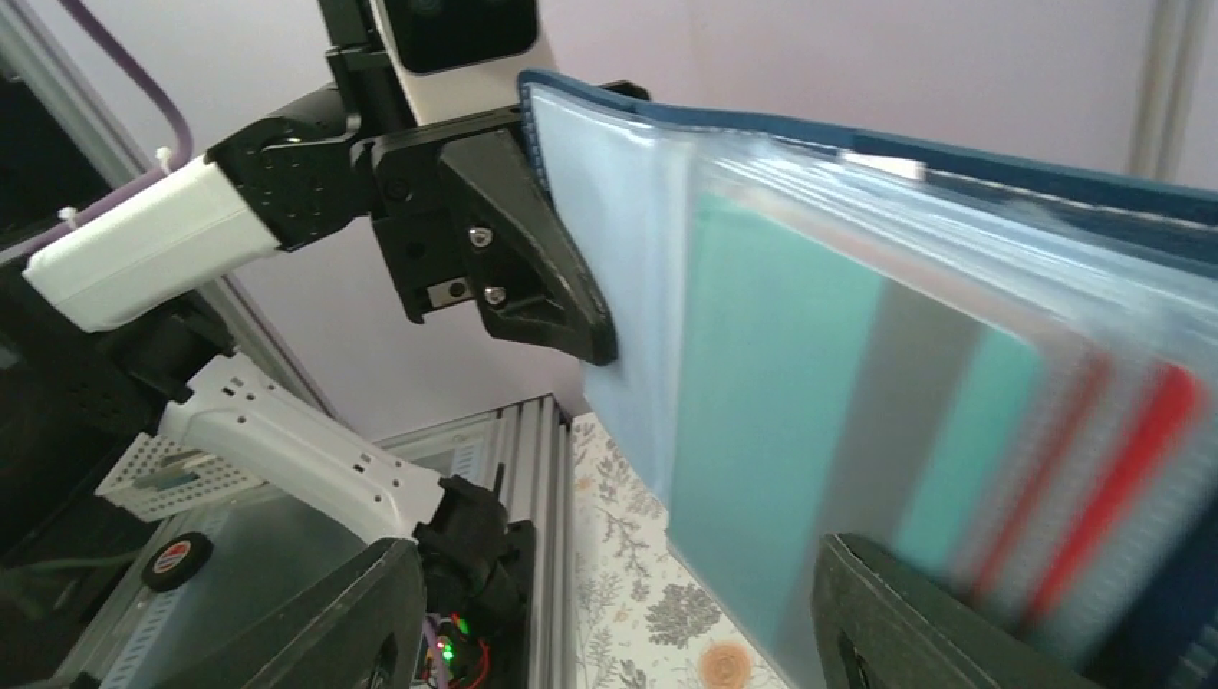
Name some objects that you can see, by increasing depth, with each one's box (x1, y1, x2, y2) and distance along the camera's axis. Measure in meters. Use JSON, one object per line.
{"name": "black round object", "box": [141, 533, 213, 593], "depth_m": 0.746}
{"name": "white plastic basket", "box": [95, 433, 263, 522], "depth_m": 0.830}

